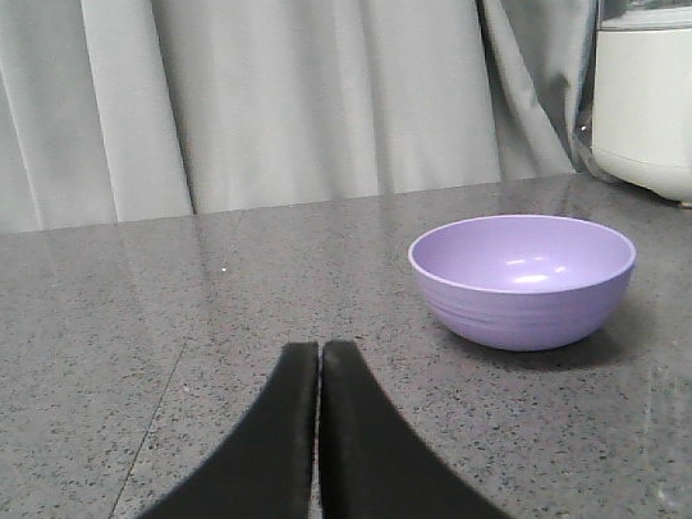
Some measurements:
1. please estimate depth for the white appliance at x=661, y=97
Its depth is about 57.6 centimetres.
2. Depth to point x=372, y=13, please.
Depth: 71.8 centimetres.
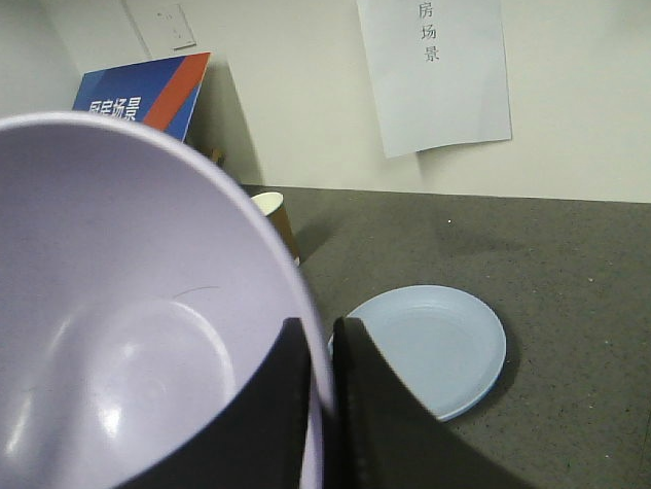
3. please estimate depth for the bowl at x=130, y=338
Its depth is about 17.3 centimetres.
4. Depth to the sheet at x=433, y=73, please.
Depth: 79.6 centimetres.
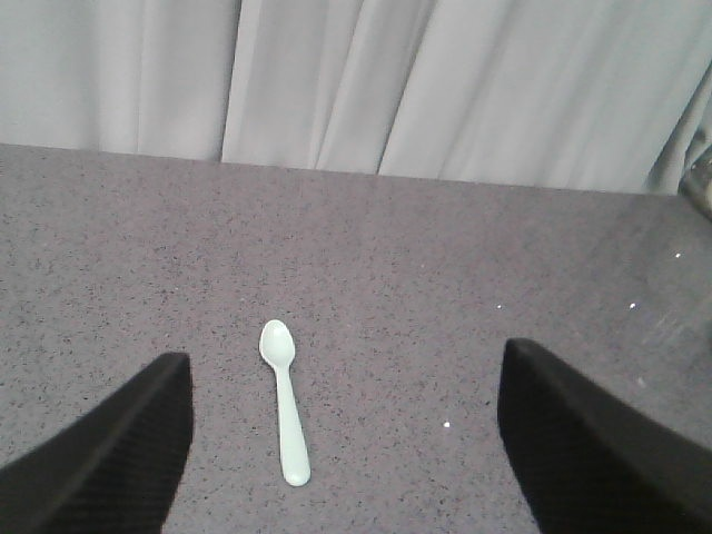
5. please estimate depth for the spoon at x=286, y=413
Its depth is about 46.8 centimetres.
6. Depth to point x=72, y=181, please.
Depth: 63.8 centimetres.
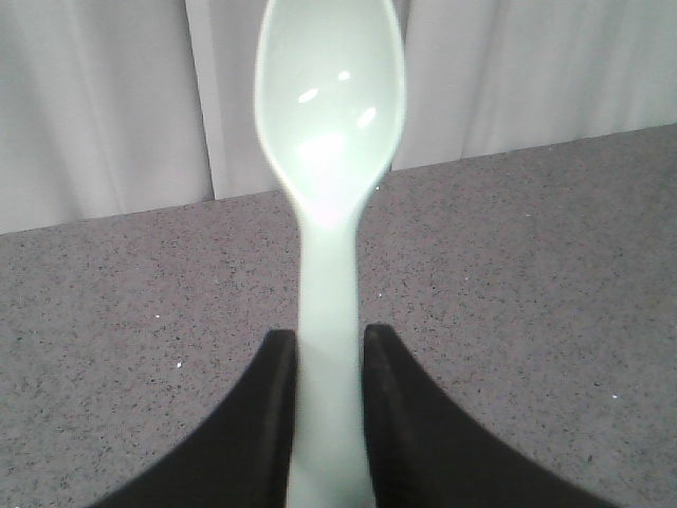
7. please estimate depth for the spoon at x=330, y=139
Its depth is about 13.6 centimetres.
8. Depth to point x=206, y=275, please.
Depth: 53.7 centimetres.
